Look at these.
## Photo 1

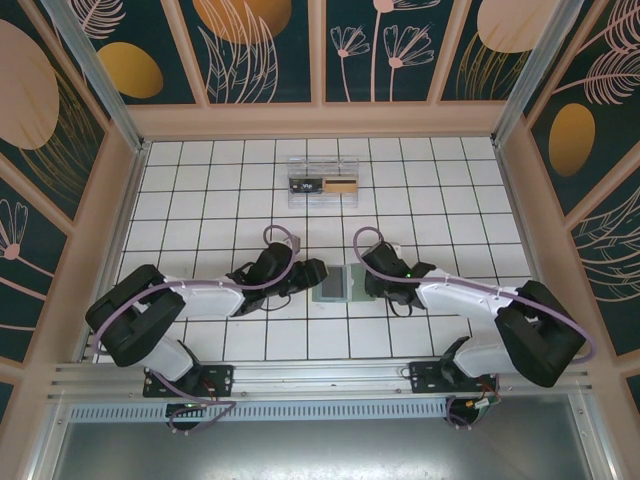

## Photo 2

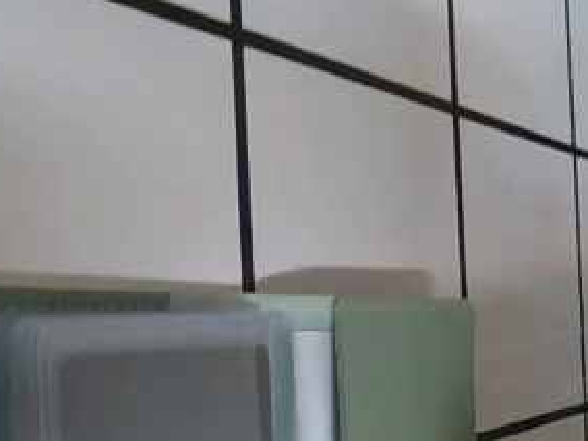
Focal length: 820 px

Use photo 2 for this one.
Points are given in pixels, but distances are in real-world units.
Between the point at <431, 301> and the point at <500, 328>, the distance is 6.8 cm.
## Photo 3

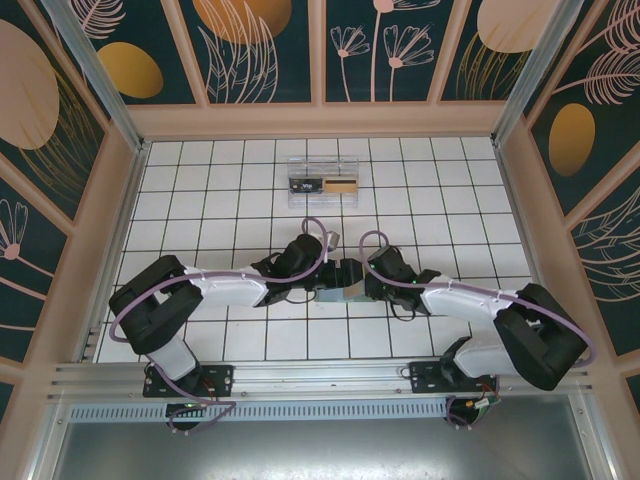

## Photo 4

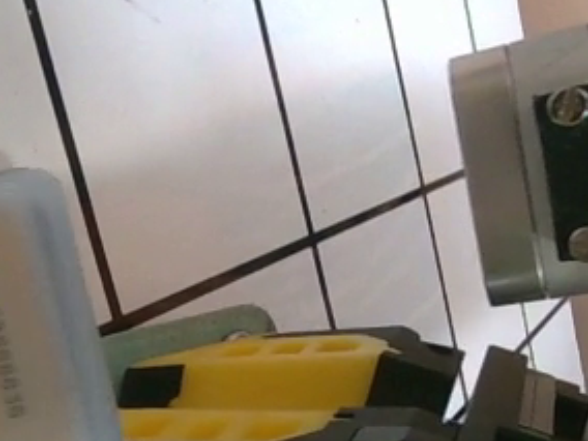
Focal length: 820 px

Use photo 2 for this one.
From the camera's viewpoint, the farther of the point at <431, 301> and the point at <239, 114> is the point at <431, 301>.
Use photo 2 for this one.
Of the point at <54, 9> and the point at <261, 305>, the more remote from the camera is the point at <261, 305>.
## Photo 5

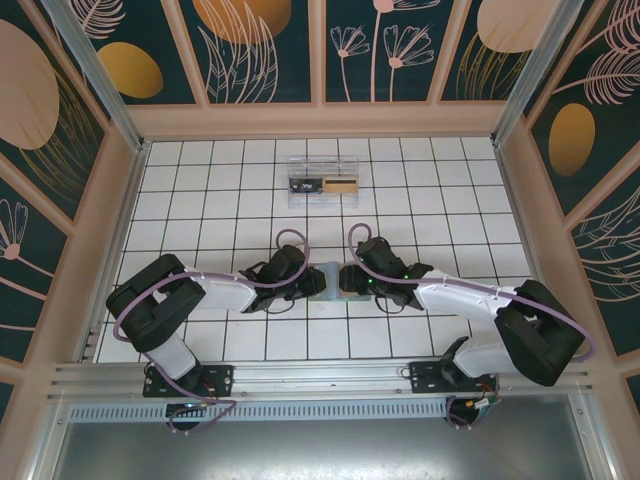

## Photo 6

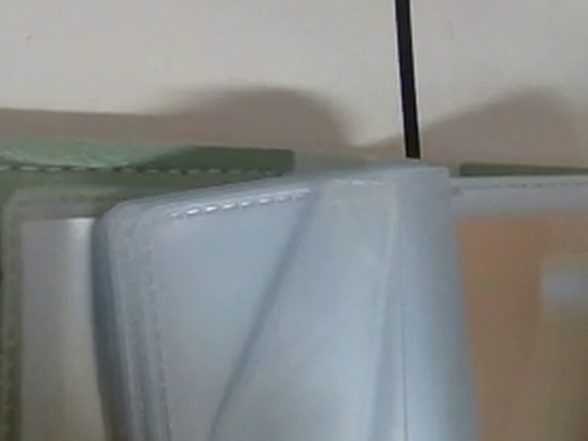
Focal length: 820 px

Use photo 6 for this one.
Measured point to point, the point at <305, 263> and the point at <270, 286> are 0.6 cm apart.
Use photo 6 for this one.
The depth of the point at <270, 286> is 9.8 cm.
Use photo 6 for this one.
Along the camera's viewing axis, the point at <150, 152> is 10.1 cm out.
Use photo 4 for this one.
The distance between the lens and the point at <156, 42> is 23.0 cm.
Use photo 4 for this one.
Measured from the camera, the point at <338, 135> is 31.1 cm away.
